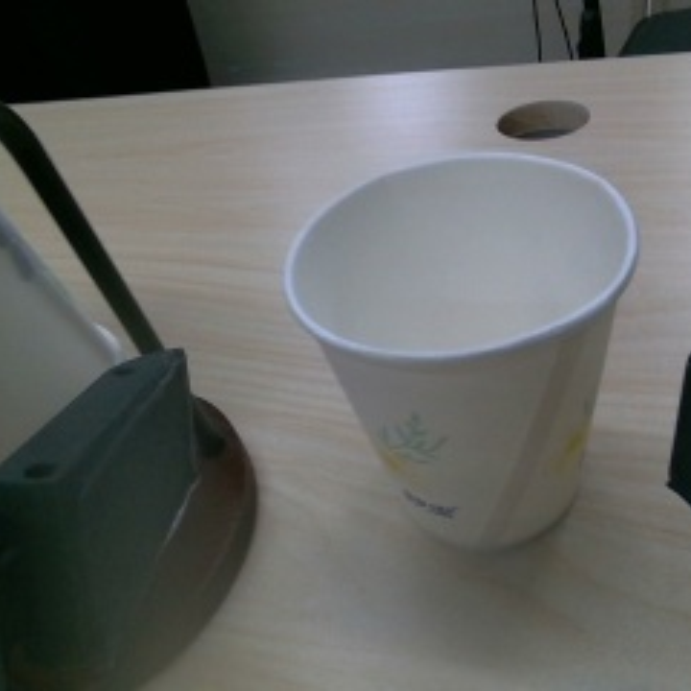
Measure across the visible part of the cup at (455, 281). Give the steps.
Actual size ~ 9.0 cm
Endpoints: (400, 497), (489, 154)
Apparent size = sqrt((489 - 400)**2 + (497 - 154)**2) = 354 px
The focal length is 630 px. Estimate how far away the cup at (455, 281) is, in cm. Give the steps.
Depth = focal length * actual size / apparent size = 630 * 9.0 / 354 = 16.0 cm
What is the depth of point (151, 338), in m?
0.162
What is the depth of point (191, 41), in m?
1.343
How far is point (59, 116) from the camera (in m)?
0.528
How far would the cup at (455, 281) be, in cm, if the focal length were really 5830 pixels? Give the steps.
Depth = focal length * actual size / apparent size = 5830 * 9.0 / 354 = 148.2 cm
